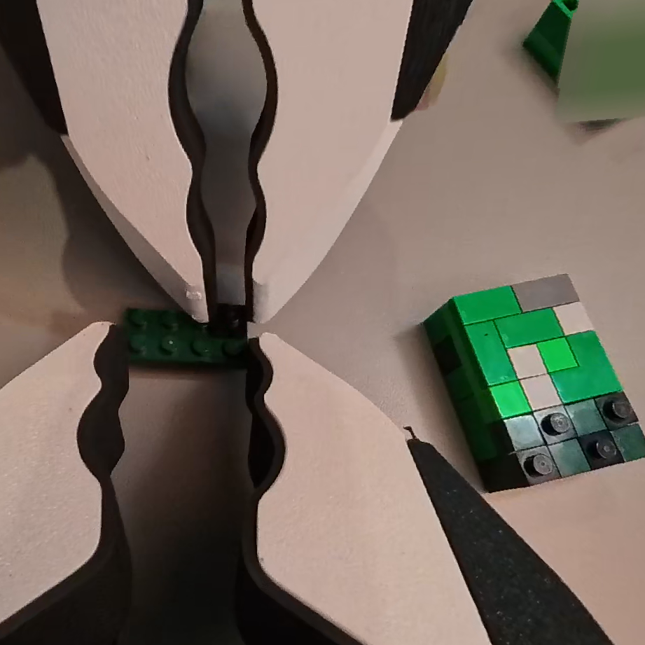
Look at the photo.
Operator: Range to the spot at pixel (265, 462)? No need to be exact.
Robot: 4 in
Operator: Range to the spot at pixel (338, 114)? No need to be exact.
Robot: 4 in
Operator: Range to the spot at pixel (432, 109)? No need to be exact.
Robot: 8 in
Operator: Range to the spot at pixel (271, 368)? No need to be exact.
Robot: 4 in
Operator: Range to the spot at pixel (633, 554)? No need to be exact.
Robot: 6 in
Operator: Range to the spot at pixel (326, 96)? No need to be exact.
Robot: 4 in
